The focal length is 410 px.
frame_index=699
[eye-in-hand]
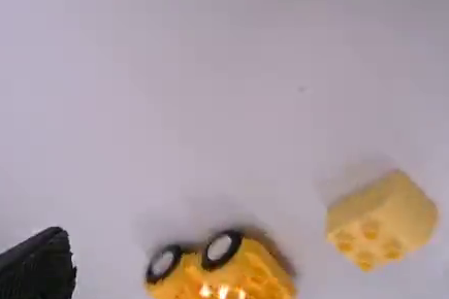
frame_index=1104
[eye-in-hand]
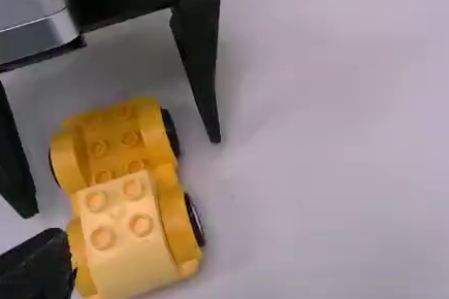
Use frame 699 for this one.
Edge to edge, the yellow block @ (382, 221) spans 5 cm.
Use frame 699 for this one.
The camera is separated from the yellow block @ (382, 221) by 19 cm.
